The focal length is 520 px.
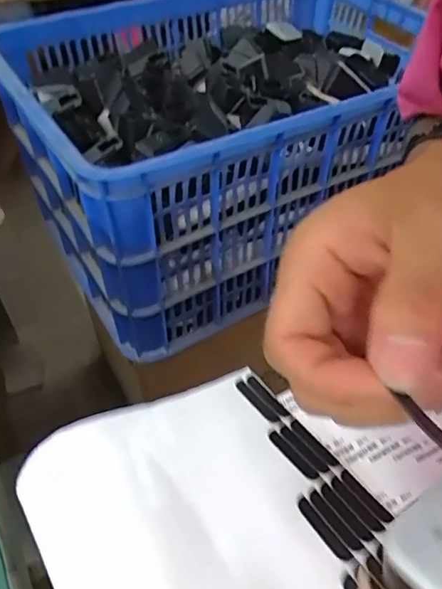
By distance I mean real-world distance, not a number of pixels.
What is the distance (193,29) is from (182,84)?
0.616 ft

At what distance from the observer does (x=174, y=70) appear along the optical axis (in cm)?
72.4

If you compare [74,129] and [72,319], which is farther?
[72,319]

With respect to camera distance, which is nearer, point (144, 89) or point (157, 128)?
point (157, 128)

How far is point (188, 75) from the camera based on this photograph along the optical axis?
714 millimetres

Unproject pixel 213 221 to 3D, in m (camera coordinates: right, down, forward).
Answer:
(-0.008, -0.084, 0.594)

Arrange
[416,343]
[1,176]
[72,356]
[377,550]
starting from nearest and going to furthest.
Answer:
[416,343], [377,550], [72,356], [1,176]

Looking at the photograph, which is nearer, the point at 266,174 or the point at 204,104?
the point at 266,174

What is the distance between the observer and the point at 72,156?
486mm

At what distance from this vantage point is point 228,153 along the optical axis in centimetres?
52.9

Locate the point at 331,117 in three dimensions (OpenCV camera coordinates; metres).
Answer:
(0.123, -0.197, 0.570)

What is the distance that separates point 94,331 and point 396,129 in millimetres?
805

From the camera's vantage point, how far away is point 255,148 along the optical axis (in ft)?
1.78

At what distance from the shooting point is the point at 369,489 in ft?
0.91

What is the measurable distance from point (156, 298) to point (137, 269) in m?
0.06

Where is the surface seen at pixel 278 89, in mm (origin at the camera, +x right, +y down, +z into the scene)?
(76, -271, 678)

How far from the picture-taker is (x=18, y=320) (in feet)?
3.75

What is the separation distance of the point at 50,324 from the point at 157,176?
76.9 centimetres

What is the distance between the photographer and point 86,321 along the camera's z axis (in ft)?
3.95

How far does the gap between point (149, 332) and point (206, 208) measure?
185 mm

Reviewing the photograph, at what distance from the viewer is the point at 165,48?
2.665 feet

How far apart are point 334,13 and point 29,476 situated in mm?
912

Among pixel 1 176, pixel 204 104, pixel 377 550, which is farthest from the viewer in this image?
pixel 1 176
